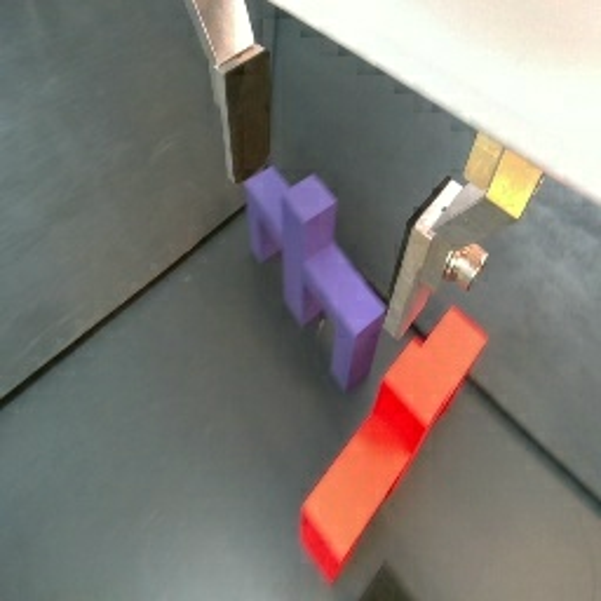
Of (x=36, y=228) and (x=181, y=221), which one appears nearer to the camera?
(x=36, y=228)

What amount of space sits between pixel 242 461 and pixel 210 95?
28.1 cm

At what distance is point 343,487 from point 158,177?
279 millimetres

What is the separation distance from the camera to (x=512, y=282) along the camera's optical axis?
29.9 centimetres

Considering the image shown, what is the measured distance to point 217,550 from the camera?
25.7 centimetres

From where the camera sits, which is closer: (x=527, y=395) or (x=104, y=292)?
(x=527, y=395)

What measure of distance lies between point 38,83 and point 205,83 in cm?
14.8

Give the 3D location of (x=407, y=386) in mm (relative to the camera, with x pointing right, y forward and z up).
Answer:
(64, 206, -35)

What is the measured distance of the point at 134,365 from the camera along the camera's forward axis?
0.325 m

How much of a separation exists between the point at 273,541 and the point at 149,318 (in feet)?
0.626

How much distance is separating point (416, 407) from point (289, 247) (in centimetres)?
14.7

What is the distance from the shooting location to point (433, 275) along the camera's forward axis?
0.117 meters

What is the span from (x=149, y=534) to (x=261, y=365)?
0.130 meters

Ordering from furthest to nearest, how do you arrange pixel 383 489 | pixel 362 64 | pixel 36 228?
pixel 362 64 → pixel 36 228 → pixel 383 489

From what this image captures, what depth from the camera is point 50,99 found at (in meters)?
0.311

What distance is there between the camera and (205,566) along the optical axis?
252 millimetres

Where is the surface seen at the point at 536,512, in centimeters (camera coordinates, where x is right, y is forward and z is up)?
(18.0, 27.0, -11.7)

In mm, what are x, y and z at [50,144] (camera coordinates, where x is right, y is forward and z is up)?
(-208, 312, 102)

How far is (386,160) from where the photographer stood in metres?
0.355

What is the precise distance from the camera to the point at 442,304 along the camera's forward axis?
0.324 metres

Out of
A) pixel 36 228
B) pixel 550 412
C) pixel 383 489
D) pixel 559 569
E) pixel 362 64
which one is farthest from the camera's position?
pixel 362 64

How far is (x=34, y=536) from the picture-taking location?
260mm

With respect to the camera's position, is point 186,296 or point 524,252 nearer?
point 524,252
